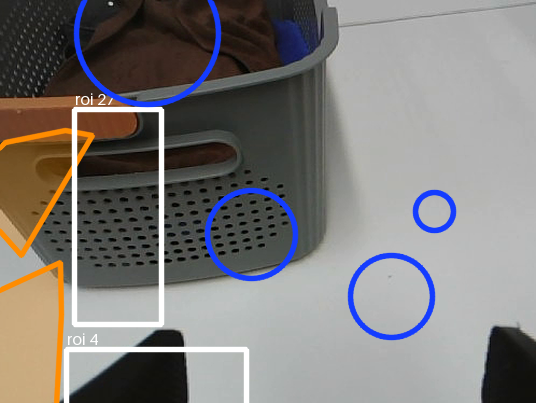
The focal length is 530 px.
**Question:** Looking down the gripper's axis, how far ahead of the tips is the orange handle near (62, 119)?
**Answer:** 18.6 centimetres

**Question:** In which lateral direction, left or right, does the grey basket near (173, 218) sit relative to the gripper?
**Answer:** left

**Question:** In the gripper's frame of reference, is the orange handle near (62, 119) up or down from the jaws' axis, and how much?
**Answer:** 2.5 centimetres up

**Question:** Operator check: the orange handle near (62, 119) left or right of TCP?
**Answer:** left

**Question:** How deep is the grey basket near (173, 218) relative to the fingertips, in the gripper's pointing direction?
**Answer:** 24.6 centimetres

